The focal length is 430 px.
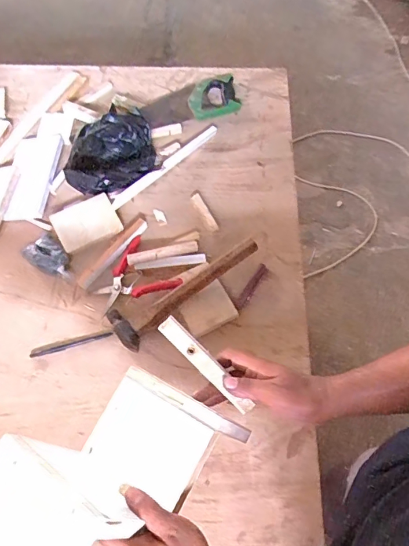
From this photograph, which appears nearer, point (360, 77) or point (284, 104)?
point (284, 104)

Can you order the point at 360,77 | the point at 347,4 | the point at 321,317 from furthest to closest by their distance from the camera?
the point at 347,4
the point at 360,77
the point at 321,317

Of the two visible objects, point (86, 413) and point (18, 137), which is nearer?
point (86, 413)

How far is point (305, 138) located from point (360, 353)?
0.959 metres

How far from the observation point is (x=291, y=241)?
33.95 inches

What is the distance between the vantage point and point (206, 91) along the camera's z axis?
3.322 feet

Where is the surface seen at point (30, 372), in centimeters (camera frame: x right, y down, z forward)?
(-30.4, 17.4, 74.7)

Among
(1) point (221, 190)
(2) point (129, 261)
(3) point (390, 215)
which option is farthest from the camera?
(3) point (390, 215)

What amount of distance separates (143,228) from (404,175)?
134.2cm

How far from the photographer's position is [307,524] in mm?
635

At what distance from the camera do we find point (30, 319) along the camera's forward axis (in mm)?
788

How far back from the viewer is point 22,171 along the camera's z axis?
0.911 meters

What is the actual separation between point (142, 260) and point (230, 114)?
44.6 centimetres

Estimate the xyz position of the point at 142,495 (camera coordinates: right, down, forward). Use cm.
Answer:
(-6.2, 22.2, 42.7)

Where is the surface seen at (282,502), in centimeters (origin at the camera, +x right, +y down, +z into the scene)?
(11.8, 34.8, 64.7)

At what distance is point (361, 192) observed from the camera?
5.698 ft

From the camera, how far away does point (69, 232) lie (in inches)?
33.40

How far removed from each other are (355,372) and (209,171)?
0.597m

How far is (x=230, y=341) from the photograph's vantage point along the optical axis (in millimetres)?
770

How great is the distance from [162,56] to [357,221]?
4.393ft

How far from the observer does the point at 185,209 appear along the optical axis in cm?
90.2

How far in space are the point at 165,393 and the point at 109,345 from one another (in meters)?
0.275

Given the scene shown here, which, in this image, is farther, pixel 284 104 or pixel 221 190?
pixel 284 104
